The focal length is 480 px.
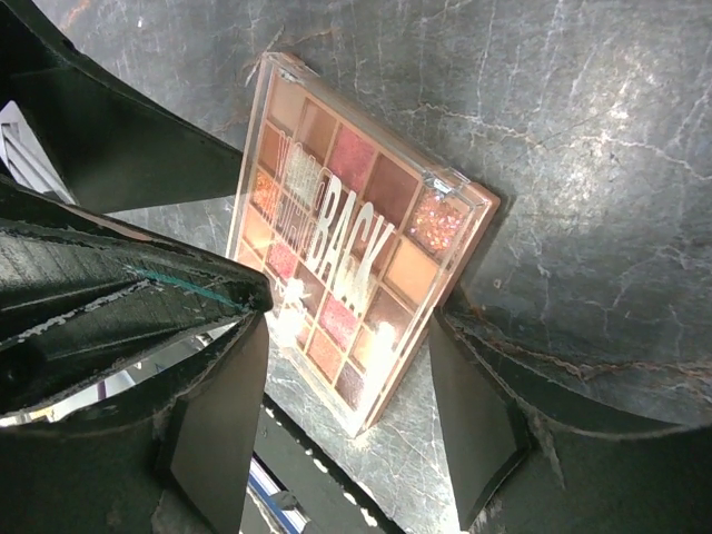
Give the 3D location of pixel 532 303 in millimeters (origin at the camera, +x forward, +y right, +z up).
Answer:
(128, 47, -10)

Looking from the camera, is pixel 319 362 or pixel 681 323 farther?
pixel 319 362

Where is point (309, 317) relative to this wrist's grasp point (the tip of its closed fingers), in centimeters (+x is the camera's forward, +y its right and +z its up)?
(4.5, -1.6, -0.3)

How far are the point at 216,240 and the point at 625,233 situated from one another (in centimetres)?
19.6

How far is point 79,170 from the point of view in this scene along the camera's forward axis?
18.6cm

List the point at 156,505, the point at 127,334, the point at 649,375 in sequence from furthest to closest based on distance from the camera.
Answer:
the point at 127,334 → the point at 649,375 → the point at 156,505

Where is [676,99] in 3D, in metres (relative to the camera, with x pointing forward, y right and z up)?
(0.095, 0.064, 0.033)

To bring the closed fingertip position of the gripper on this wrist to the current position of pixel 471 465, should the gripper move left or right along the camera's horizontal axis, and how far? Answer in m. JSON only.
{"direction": "right", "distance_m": 0.026}

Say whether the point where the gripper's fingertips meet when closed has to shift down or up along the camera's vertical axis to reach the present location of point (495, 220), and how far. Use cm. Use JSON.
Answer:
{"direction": "up", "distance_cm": 3.0}

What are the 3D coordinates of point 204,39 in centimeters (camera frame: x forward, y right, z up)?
(21.7, -6.9, 10.3)

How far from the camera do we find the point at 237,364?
0.11 meters

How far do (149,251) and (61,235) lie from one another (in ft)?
0.07

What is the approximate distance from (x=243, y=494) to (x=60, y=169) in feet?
0.48

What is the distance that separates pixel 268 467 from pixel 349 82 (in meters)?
0.21

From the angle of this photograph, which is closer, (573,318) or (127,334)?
(573,318)

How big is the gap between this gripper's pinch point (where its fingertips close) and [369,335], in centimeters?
2.4

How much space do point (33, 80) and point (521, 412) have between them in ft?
0.60

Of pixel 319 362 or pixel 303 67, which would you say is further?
pixel 319 362

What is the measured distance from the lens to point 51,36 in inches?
6.40

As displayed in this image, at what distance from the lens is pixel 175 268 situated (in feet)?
0.44

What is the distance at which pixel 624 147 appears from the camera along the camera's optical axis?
0.10m

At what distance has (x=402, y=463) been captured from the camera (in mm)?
183

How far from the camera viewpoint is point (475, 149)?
13.0 centimetres

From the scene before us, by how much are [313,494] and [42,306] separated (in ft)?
0.53

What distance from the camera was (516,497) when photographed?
73mm

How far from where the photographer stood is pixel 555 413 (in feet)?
0.24

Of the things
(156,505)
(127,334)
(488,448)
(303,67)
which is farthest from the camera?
(303,67)
